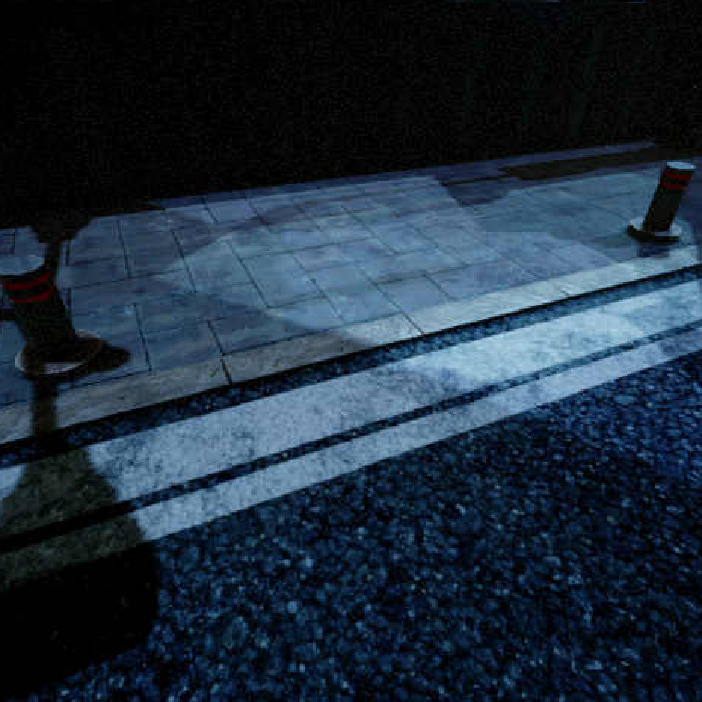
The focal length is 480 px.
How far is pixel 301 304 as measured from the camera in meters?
3.48

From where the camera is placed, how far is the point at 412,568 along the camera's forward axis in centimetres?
183

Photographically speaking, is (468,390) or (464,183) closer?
(468,390)

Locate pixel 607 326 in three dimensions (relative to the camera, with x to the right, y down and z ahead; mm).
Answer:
(1751, -156, 3258)

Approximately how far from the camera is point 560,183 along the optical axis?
579cm

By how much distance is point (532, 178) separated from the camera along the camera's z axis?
19.4 ft

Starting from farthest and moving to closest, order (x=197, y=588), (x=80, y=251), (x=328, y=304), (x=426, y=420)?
(x=80, y=251)
(x=328, y=304)
(x=426, y=420)
(x=197, y=588)

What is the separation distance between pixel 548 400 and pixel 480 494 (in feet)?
2.69

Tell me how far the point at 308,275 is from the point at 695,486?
2831 millimetres

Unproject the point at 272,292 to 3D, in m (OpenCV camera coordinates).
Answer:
(-0.57, -0.42, 3.62)

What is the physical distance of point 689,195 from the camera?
18.0 ft

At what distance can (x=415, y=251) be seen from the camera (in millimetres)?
4216

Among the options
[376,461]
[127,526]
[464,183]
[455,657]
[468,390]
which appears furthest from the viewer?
[464,183]

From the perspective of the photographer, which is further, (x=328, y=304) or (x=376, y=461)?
(x=328, y=304)

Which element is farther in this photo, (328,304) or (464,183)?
(464,183)

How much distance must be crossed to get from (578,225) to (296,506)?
161 inches

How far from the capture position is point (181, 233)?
4.49 metres

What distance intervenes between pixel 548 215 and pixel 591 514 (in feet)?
12.2

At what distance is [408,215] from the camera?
491cm

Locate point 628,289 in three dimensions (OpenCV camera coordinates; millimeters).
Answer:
(2168, -471, 3745)

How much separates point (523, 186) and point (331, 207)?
2.31 meters

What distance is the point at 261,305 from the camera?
346 cm

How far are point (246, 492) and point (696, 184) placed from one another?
644cm
